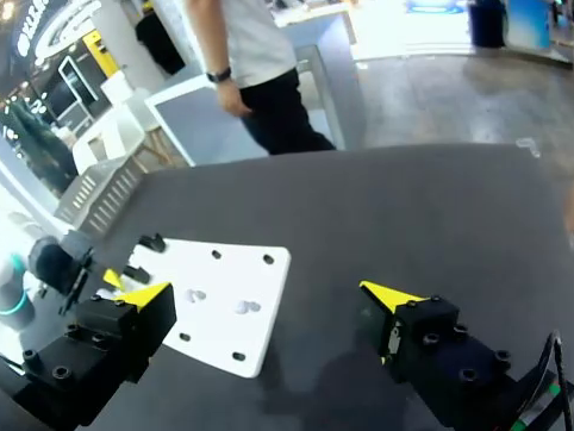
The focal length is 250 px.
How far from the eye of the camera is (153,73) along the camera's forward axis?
8.651 feet

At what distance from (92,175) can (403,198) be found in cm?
90.7

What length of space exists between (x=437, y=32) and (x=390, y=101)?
1.572m

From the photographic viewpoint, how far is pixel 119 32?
2022 millimetres

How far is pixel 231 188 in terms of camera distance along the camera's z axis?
1.395ft

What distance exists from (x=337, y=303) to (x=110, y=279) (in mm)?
341

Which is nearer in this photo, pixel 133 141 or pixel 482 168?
pixel 482 168

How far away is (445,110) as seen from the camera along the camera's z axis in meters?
1.356

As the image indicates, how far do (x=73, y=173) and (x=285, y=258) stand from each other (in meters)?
3.301

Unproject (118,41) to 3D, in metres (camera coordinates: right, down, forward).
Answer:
(-2.120, -2.174, 2.067)

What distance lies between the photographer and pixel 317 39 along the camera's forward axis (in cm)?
83.5

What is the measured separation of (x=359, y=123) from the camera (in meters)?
1.446

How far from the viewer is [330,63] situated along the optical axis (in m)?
0.952

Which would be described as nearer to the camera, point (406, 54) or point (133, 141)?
point (133, 141)

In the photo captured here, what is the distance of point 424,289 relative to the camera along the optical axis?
21.9 centimetres

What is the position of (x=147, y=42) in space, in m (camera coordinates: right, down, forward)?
(-1.794, -2.212, 2.303)

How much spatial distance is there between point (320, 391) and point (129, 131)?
2.145 m

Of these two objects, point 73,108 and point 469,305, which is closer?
point 469,305

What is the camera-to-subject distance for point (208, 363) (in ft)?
0.795

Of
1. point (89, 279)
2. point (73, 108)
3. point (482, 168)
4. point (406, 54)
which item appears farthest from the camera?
point (73, 108)

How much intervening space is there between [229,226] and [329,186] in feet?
0.518

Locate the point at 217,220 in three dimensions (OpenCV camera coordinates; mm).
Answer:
(-110, 9, 389)

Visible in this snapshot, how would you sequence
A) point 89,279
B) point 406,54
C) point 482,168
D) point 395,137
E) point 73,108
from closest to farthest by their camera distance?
1. point 482,168
2. point 89,279
3. point 395,137
4. point 406,54
5. point 73,108
